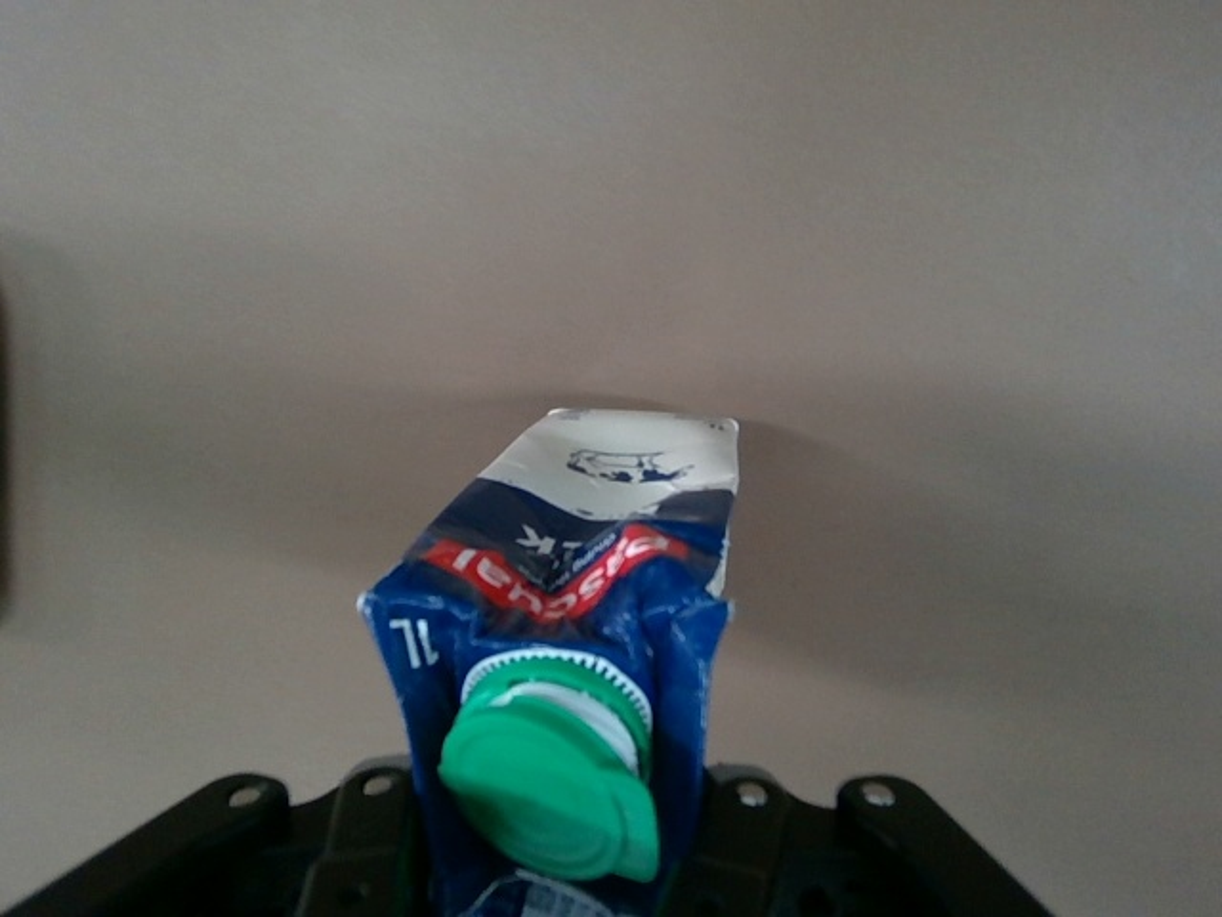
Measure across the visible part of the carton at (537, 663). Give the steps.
Real span ≈ 5.5 cm
Opposite edges: (381, 652), (710, 676)
Span in pixels = √((710 - 381)² + (676 - 652)²) = 330 px
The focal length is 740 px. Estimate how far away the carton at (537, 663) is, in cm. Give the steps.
Depth = focal length · real span / span in pixels = 740 · 5.5 / 330 = 12.3 cm
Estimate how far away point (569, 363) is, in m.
0.326
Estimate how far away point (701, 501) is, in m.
0.181
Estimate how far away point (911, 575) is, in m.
0.337
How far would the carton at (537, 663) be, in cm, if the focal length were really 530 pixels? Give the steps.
Depth = focal length · real span / span in pixels = 530 · 5.5 / 330 = 8.8 cm
